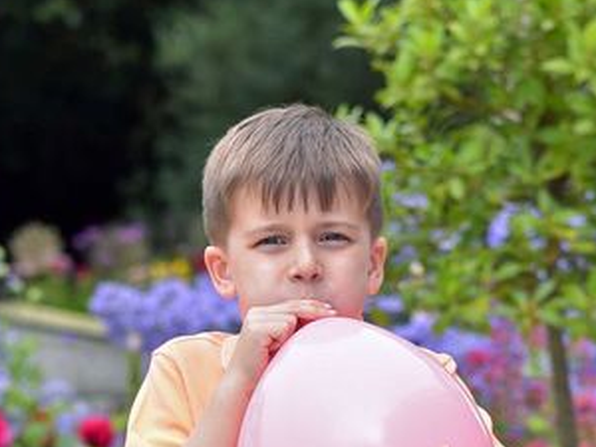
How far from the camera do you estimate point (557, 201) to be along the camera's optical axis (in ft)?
14.5

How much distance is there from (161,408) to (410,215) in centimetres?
193

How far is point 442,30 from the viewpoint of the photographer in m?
4.32

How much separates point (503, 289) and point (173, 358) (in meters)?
1.88

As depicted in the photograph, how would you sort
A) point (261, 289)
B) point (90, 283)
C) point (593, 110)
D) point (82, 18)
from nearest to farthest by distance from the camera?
point (261, 289)
point (593, 110)
point (90, 283)
point (82, 18)

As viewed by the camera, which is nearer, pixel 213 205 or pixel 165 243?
pixel 213 205

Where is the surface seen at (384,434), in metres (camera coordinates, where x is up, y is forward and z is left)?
(-0.22, 2.30, -0.09)

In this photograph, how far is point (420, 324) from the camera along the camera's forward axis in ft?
19.4

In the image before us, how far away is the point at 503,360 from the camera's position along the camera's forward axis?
5527 millimetres

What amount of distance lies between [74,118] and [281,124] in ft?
49.0

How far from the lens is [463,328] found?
4.56m

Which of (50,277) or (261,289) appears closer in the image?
(261,289)

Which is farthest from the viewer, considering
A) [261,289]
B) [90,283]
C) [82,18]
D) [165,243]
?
[82,18]

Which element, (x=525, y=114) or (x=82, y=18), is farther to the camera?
(x=82, y=18)

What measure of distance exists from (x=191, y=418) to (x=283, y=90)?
1147cm

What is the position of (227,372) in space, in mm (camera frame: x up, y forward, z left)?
(-167, 2426, 79)

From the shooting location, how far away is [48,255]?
12542mm

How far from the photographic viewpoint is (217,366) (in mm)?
2576

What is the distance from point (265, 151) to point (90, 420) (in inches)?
103

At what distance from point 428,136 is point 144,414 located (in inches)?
78.7

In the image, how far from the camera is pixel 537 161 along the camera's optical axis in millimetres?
4353

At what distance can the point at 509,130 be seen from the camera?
171 inches

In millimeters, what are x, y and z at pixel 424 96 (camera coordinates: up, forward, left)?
(251, 4297, -249)
